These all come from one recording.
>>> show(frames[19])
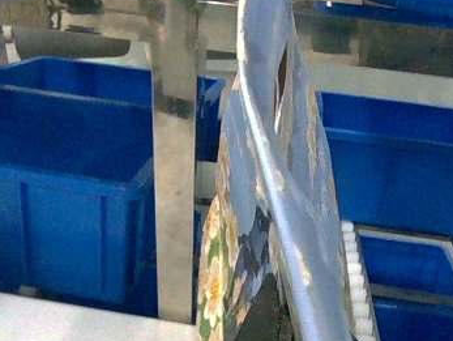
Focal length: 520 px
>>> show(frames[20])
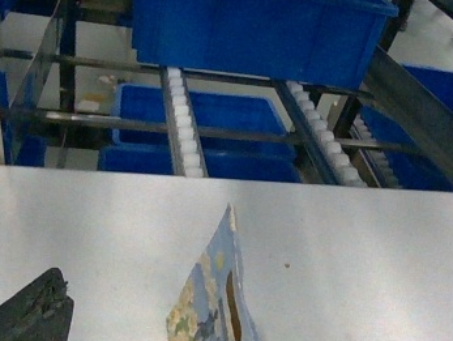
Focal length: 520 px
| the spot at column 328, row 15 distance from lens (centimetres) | 89.4 |
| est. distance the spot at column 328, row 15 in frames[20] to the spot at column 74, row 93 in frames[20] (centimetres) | 64.8 |
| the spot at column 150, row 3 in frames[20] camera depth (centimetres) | 84.1 |
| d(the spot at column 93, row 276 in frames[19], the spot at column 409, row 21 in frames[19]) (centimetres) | 45.9 |
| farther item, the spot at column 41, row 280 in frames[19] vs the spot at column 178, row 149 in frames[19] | spot at column 41, row 280 in frames[19] |
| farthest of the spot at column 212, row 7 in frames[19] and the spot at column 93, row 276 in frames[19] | spot at column 93, row 276 in frames[19] |
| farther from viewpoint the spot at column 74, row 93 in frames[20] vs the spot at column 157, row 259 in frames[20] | spot at column 74, row 93 in frames[20] |
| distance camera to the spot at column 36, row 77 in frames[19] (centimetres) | 118.6 |
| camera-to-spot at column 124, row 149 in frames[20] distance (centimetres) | 114.1 |
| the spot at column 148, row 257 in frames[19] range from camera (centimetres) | 66.8 |
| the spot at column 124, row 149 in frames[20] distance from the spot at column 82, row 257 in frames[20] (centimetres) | 69.8 |
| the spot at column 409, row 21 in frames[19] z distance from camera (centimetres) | 36.9 |
